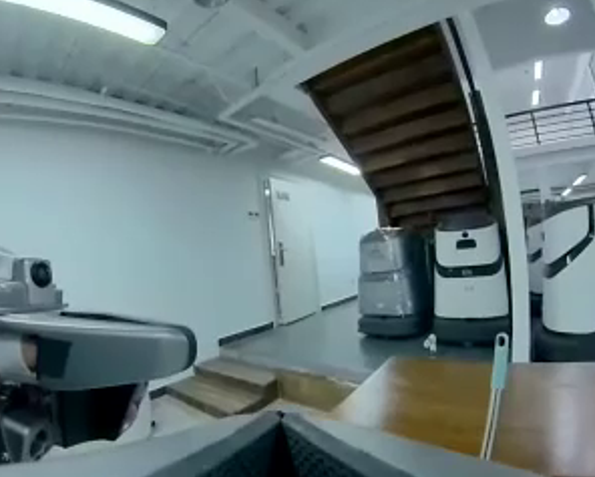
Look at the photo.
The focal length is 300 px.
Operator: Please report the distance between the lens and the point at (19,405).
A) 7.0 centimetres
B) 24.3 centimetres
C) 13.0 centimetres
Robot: C) 13.0 centimetres
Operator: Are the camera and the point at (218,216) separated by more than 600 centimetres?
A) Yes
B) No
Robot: B) No
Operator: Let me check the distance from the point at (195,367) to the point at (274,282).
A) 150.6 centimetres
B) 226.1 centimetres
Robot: A) 150.6 centimetres
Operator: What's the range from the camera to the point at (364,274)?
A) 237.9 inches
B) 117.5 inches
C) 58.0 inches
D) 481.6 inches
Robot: B) 117.5 inches
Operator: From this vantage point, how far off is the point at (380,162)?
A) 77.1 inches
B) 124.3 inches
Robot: B) 124.3 inches
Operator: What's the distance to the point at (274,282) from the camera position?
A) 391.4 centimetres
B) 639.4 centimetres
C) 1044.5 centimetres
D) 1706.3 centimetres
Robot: A) 391.4 centimetres
